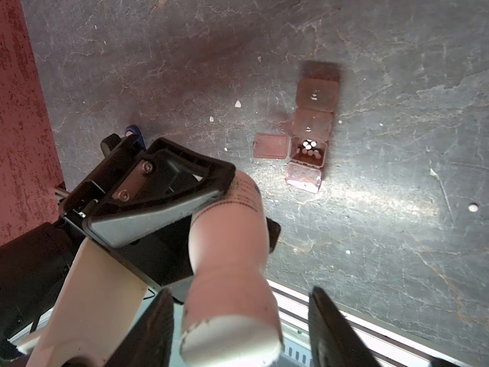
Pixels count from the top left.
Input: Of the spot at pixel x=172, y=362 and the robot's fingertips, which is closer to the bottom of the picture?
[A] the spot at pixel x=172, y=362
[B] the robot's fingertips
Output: A
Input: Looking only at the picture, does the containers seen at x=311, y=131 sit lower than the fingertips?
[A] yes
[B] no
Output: B
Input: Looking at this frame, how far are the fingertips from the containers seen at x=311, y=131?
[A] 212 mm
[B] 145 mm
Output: A
